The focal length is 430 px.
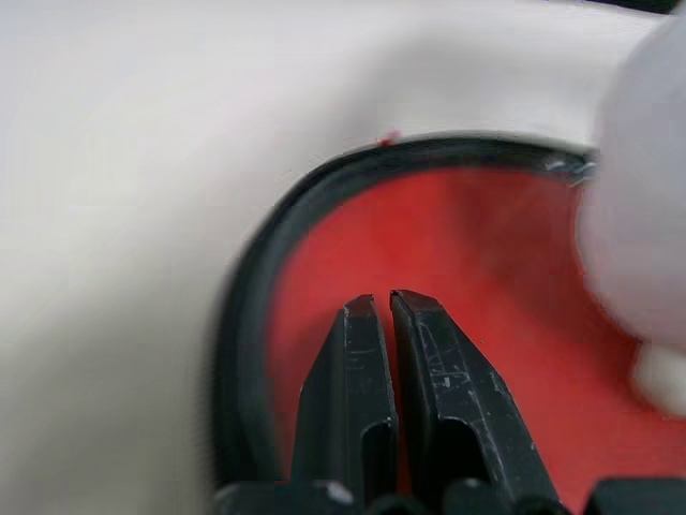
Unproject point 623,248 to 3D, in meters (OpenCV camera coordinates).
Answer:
(0.074, -0.004, 0.111)

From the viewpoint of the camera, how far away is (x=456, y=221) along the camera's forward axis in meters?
0.13

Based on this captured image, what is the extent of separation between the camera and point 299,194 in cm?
12.9

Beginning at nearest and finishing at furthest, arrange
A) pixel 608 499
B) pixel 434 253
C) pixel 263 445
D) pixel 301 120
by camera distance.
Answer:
pixel 608 499 < pixel 263 445 < pixel 434 253 < pixel 301 120

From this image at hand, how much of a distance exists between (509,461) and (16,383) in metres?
0.12

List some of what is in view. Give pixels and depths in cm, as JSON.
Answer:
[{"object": "case", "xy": [450, 248], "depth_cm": 12.7}]

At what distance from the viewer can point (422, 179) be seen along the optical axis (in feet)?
0.47

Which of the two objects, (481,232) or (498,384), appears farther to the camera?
(481,232)

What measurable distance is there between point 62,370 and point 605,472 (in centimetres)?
12.9

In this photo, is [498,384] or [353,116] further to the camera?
[353,116]

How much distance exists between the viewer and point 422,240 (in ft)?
0.42

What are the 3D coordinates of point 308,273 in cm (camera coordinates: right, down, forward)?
(-0.9, 0.3, 10.9)

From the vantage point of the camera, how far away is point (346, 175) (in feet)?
0.46

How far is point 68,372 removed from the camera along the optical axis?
0.11 metres

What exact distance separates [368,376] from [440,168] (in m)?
0.10

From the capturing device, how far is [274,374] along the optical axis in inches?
3.41

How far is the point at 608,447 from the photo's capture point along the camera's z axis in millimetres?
90

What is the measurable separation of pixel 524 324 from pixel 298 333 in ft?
0.20
